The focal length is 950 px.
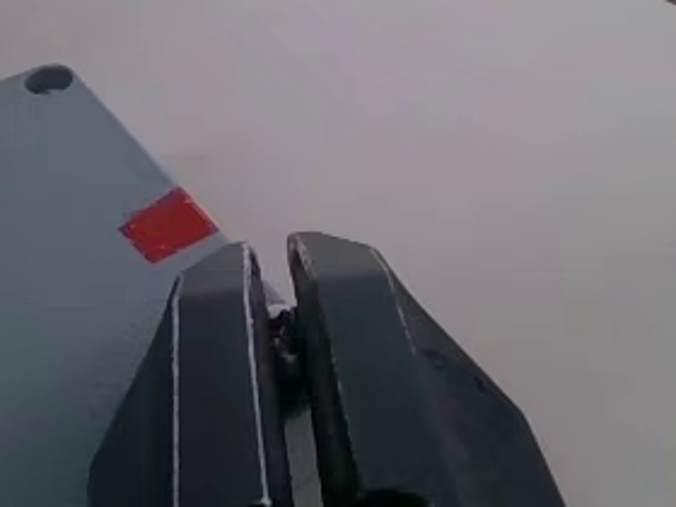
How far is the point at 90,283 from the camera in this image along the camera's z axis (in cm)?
10.9

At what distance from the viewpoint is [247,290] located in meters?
0.095

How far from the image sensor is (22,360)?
99 mm

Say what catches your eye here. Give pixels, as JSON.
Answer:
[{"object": "small screw", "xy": [283, 334]}]

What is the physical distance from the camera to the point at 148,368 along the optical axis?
0.089 meters

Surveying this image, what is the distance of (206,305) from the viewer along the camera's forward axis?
0.093 m

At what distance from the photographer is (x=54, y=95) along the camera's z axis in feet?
0.441

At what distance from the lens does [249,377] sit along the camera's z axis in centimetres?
8.0
